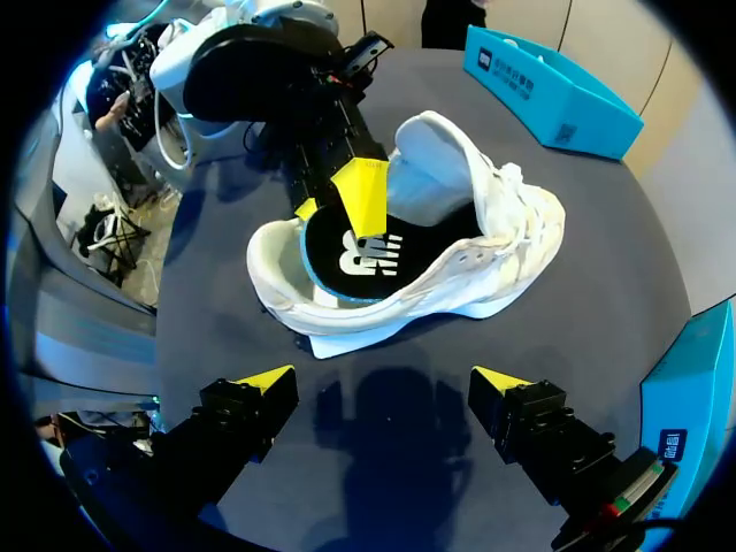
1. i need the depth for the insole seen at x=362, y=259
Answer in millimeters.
127 millimeters.
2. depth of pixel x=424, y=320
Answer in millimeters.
217 millimeters.
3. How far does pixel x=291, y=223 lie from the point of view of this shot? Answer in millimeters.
141 millimeters.
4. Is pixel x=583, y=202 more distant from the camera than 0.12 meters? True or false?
True.
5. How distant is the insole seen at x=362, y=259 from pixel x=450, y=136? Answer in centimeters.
7.7 centimeters.
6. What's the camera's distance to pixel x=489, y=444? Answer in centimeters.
17.2 centimeters.
